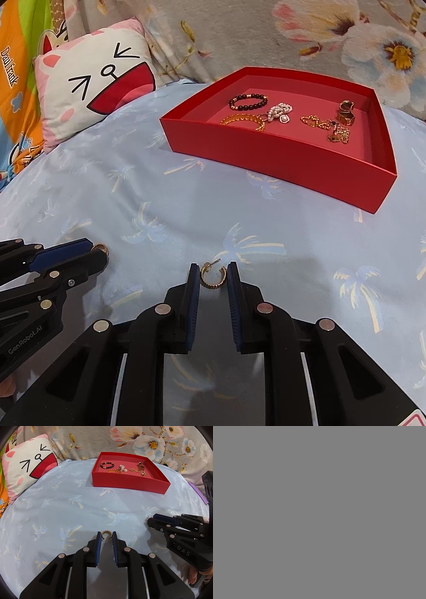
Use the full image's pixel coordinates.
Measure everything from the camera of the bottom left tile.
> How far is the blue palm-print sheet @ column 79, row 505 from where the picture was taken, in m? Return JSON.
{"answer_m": 0.175}
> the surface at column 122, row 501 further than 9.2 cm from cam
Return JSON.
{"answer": true}
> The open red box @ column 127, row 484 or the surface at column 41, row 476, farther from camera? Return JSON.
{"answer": "surface at column 41, row 476"}
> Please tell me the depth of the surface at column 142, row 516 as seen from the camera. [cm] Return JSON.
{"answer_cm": 16.3}
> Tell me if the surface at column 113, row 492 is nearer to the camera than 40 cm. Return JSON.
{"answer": true}
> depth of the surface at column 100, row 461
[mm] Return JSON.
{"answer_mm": 323}
